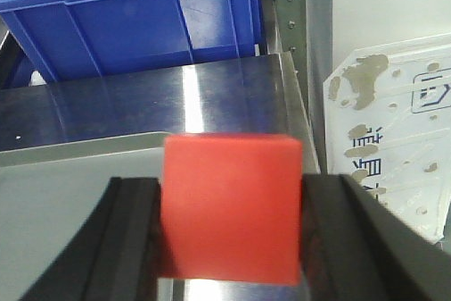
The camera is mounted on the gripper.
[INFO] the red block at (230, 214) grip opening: 3 cm.
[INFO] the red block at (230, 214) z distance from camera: 10 cm.
